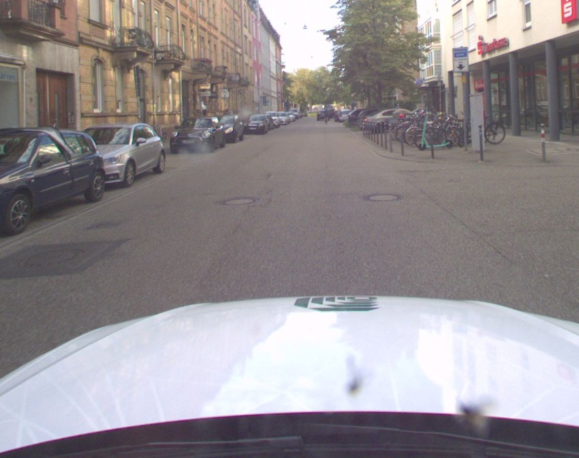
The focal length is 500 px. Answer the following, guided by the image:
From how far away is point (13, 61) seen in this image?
1463cm

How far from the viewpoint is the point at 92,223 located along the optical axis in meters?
8.03

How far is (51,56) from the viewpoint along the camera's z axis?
1669cm

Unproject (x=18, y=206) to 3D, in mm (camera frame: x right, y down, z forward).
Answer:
(-3693, -372, 7371)

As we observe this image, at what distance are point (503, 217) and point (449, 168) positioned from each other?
17.9 feet

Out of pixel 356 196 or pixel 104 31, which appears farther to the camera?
pixel 104 31

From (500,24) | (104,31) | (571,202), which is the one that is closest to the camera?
(571,202)

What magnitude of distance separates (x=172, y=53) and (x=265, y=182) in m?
20.0

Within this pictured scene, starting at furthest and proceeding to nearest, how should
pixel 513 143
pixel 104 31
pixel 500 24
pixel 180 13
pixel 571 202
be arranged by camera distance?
pixel 180 13, pixel 104 31, pixel 500 24, pixel 513 143, pixel 571 202

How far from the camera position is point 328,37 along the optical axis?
117 ft

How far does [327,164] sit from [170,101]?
19284mm

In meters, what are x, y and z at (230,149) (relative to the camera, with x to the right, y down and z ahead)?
(-2.44, -3.30, 21.19)

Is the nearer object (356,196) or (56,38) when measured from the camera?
(356,196)

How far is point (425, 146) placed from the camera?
16.4m

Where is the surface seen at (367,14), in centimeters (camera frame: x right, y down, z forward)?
(528, -1418, 3185)

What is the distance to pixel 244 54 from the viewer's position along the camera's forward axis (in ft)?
189

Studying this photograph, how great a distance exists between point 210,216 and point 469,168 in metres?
6.75

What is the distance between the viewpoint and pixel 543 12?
14512 millimetres

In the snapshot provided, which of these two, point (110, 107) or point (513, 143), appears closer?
point (513, 143)

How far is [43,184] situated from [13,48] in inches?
361

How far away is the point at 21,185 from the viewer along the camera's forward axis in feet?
24.7

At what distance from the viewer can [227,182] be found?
1125 cm

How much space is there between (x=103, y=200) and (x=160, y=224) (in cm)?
316
